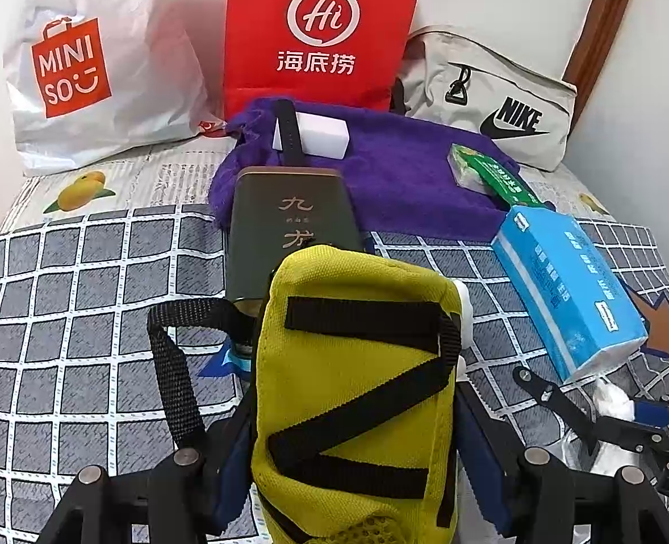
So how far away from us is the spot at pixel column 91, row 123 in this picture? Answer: about 274 millimeters
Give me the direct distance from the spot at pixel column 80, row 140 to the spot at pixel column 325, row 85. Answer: about 301 millimeters
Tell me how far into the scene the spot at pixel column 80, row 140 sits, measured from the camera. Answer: about 287 millimeters
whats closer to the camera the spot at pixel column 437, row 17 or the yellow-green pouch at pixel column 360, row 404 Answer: the yellow-green pouch at pixel column 360, row 404
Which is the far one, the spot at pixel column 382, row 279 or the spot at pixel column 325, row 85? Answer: the spot at pixel column 325, row 85
